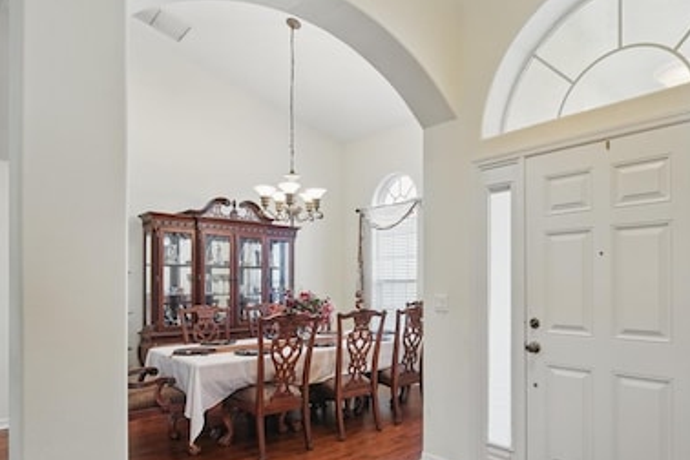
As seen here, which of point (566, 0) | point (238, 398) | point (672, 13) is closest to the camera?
point (672, 13)

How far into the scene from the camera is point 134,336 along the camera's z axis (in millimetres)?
5879

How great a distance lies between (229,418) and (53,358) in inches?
86.6

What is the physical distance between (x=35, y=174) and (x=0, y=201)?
3.60 m

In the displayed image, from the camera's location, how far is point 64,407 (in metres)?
1.73

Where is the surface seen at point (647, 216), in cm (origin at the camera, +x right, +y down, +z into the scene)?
(145, -6, 215)

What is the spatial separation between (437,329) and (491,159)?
1164 millimetres

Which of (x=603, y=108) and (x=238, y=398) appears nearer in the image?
(x=603, y=108)

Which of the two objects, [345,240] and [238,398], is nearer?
[238,398]

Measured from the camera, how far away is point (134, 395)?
16.0 ft

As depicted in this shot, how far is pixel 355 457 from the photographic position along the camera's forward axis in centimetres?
336

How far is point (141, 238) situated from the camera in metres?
5.97

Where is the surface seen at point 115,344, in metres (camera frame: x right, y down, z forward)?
(-0.82, 0.43, 1.85)

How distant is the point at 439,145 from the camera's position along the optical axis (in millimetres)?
3294

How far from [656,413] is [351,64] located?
16.0ft

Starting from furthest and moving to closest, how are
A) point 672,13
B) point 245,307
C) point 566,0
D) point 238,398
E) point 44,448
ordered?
point 245,307 > point 238,398 > point 566,0 > point 672,13 > point 44,448

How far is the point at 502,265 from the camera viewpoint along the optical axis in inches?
113

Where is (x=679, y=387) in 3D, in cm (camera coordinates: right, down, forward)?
(153, 72, 196)

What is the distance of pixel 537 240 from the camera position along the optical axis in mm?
2622

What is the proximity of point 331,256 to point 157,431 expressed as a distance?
12.3ft

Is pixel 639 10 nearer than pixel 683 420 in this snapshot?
No

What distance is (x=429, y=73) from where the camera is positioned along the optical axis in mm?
3056

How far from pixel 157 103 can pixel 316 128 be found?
2134 mm
